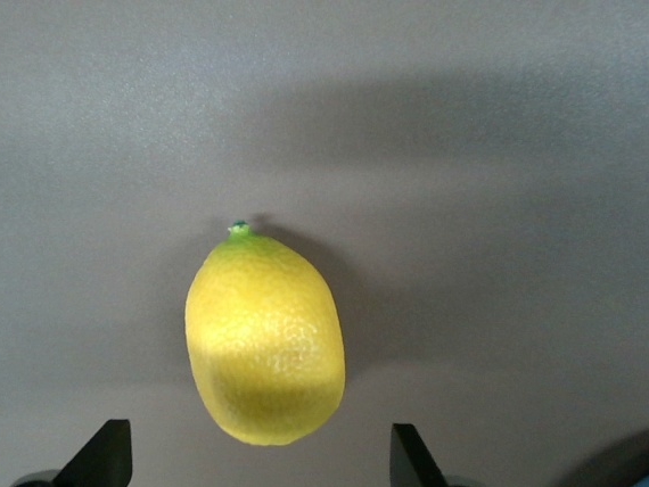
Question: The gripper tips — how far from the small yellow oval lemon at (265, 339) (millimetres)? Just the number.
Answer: 42

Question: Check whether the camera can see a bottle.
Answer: nope

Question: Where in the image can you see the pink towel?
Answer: not in view

